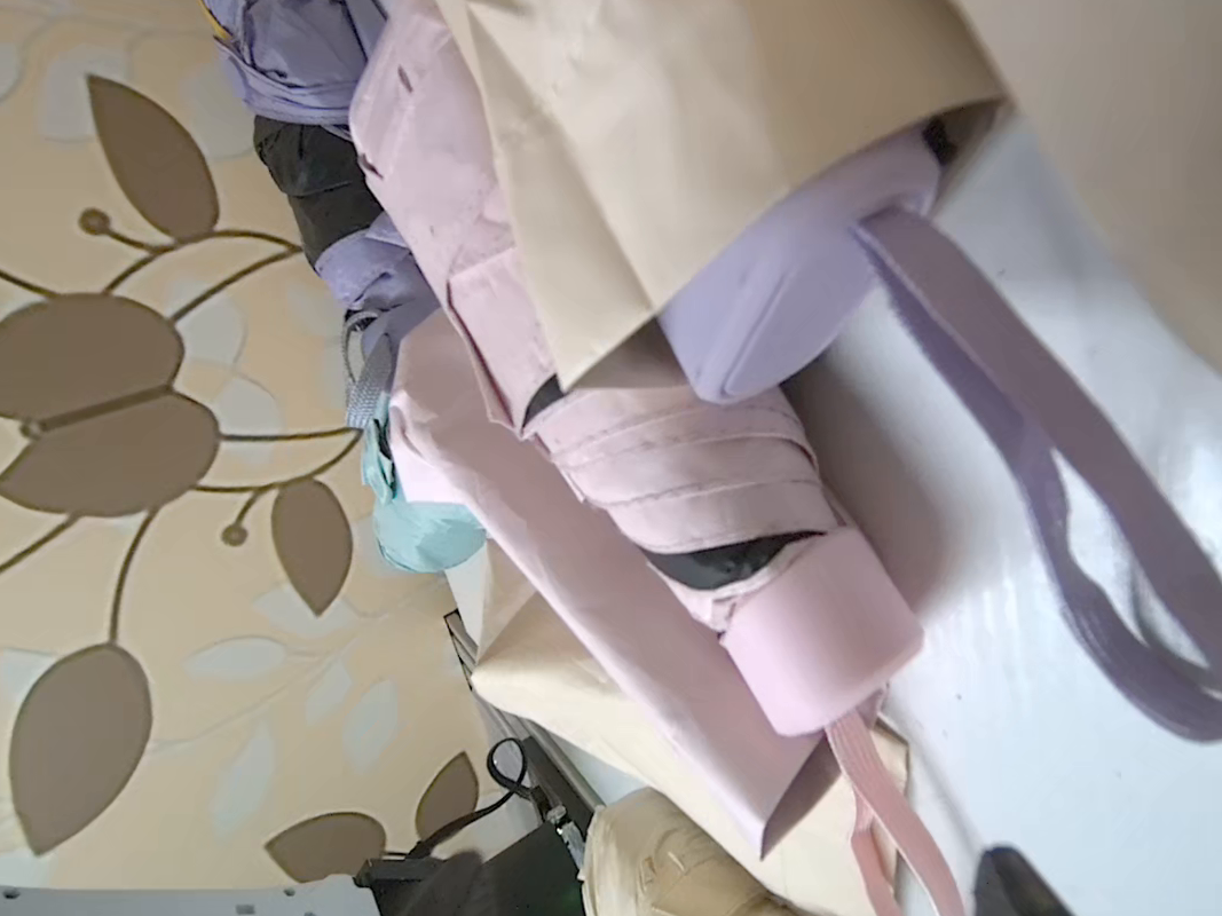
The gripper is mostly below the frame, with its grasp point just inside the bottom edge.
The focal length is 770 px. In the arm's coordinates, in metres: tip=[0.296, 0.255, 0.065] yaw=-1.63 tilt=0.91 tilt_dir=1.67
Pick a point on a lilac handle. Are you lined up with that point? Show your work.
Lilac handle: pixel (763, 321)
Where the gripper would land if lowered straight down: (1024, 655)
Error right in the picture ≈ -0.024 m
Error up in the picture ≈ 0.057 m
Picture right, in the arm's axes = (cos(yaw), sin(yaw)) = (cos(-1.63), sin(-1.63)) = (-0.059, -0.998)
Picture up, in the arm's axes = (-sin(yaw), cos(yaw)) = (0.998, -0.059)
Move = error right × picture right + error up × picture up = -0.024 × (-0.059, -0.998) + 0.057 × (0.998, -0.059) = (0.058, 0.021) m
New position = tip + move = (0.296, 0.255) + (0.058, 0.021) = (0.354, 0.276) m
Distance to move = √(0.058² + 0.021²) = 0.062 m
Lined up (within 0.02 m)? 0.062 ≥ 0.02, so no
